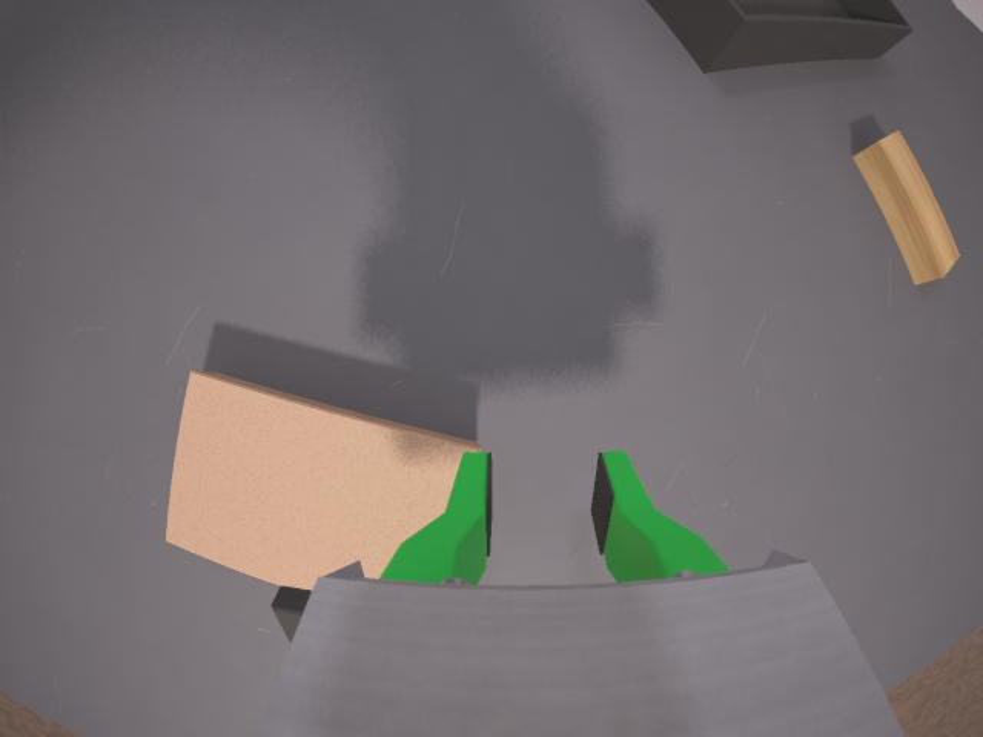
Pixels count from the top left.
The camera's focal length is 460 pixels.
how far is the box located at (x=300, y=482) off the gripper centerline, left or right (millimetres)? Just about 76 mm to the left.
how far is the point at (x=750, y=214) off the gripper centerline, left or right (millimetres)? Just about 103 mm to the right.
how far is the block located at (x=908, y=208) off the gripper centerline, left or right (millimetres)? Just about 219 mm to the right.
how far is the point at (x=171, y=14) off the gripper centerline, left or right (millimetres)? Just about 205 mm to the left.
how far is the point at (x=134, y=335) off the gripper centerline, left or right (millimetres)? Just about 169 mm to the left.
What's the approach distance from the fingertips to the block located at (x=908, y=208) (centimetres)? That'd be 11 cm.
